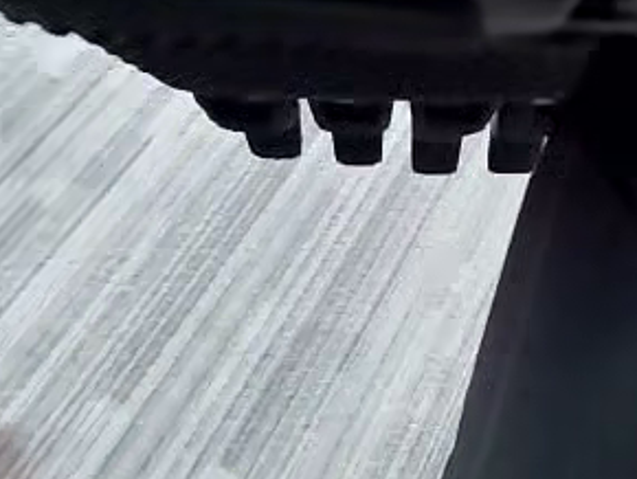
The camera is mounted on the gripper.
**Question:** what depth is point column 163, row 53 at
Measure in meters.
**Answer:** Point column 163, row 53 sits about 0.062 meters away.

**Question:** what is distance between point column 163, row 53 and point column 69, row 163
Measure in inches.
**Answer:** Around 22.3 inches.

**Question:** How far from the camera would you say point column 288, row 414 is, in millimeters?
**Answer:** Approximately 592 millimeters.

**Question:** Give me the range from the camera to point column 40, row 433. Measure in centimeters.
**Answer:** Approximately 53.5 centimeters.

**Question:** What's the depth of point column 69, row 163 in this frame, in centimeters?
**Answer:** 59.1 centimeters from the camera.

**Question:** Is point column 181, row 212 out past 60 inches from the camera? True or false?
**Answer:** False.

